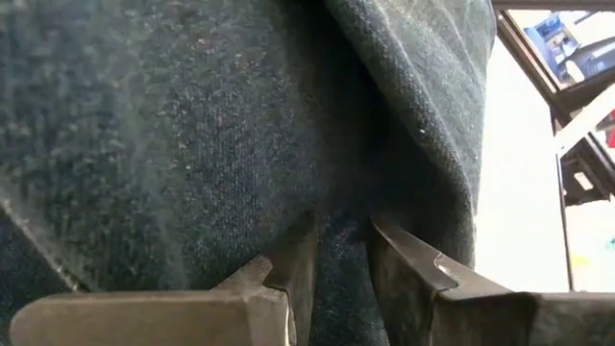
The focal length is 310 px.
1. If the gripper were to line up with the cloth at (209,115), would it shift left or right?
left
